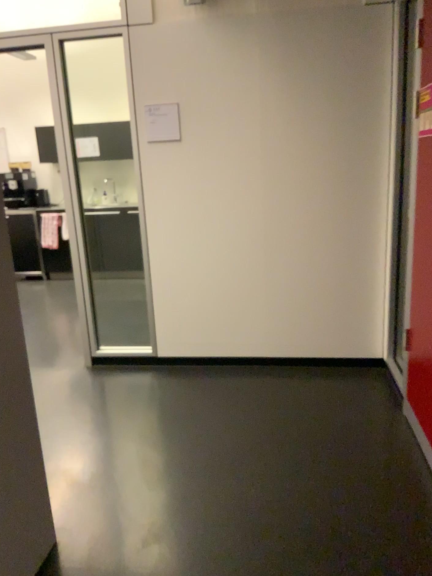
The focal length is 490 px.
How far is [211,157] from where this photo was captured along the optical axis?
3.00 metres

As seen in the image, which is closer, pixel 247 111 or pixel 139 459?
pixel 139 459

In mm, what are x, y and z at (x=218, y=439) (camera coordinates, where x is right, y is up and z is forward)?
(10, -753, 2469)

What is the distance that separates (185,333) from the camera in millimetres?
3332

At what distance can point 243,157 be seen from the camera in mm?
2974

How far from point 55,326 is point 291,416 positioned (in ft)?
8.60

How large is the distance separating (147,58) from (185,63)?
24 centimetres

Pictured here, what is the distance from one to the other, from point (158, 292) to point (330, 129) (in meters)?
1.47

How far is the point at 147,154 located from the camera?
305 centimetres

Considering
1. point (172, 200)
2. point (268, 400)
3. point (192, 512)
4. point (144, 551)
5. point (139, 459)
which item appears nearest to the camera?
point (144, 551)

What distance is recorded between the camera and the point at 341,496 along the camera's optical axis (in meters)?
2.02

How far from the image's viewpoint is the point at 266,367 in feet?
10.9

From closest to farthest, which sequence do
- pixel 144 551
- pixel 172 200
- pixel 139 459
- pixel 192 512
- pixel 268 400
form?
pixel 144 551 → pixel 192 512 → pixel 139 459 → pixel 268 400 → pixel 172 200

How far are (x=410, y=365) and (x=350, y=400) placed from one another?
39cm

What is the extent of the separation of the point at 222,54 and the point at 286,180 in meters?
0.81

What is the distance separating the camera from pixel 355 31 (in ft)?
8.91

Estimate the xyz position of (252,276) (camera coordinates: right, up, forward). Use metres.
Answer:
(0.23, 0.07, 3.16)

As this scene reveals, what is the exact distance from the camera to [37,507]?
174cm

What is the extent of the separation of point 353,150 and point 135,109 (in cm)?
133

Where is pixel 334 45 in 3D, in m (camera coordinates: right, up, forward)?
(0.67, 1.36, 2.75)

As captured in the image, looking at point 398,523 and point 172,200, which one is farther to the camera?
point 172,200

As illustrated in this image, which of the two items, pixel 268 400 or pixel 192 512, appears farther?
pixel 268 400

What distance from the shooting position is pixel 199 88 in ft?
9.53
